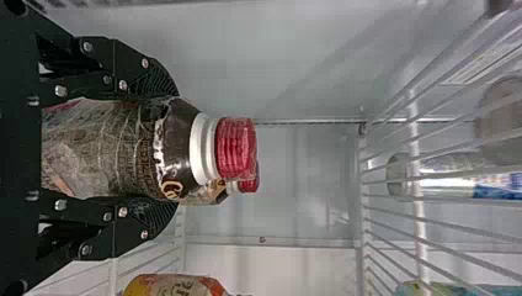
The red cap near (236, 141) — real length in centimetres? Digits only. 3.1
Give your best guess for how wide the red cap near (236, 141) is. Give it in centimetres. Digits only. 2.0
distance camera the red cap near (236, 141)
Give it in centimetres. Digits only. 13.0
